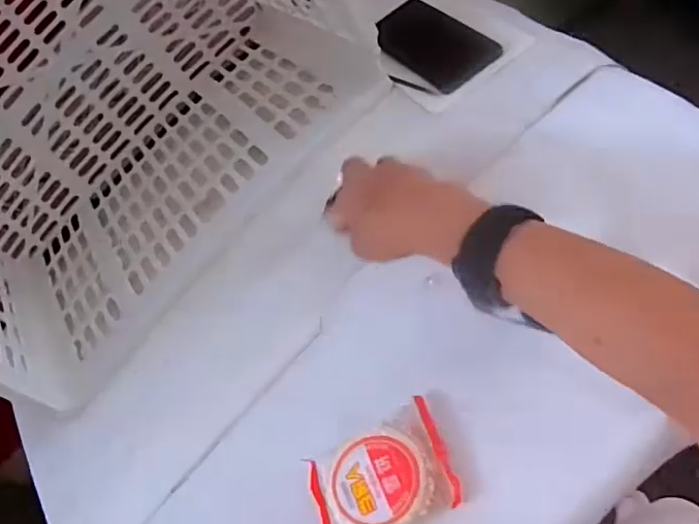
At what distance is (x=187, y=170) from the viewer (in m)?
0.685

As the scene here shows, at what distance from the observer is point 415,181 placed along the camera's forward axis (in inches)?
17.19

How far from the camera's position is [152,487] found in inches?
19.97

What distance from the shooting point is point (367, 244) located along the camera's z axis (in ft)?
1.453

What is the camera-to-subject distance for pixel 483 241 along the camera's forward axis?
14.60 inches

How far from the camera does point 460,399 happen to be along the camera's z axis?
435 millimetres

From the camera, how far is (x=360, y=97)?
2.032ft

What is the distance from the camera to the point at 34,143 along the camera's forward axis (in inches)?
27.66
